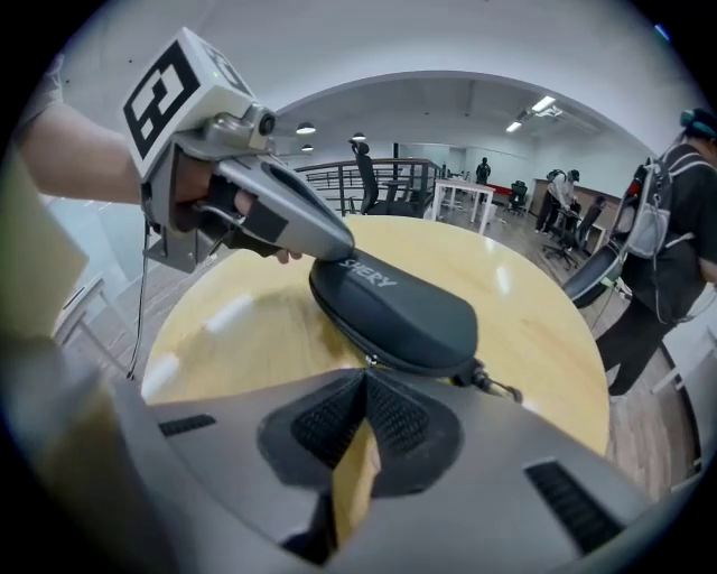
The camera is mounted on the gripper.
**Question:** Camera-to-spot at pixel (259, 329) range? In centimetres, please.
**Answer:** 15.3 cm

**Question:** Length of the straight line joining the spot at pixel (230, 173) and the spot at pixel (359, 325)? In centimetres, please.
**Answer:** 11.8 cm

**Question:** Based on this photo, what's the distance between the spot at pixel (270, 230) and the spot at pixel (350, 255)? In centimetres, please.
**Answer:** 6.2 cm

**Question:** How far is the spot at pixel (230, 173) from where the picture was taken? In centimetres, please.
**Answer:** 6.7 cm

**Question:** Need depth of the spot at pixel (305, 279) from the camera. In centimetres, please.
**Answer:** 22.1 cm

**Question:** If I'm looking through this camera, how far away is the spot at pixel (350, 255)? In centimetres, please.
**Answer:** 13.5 cm

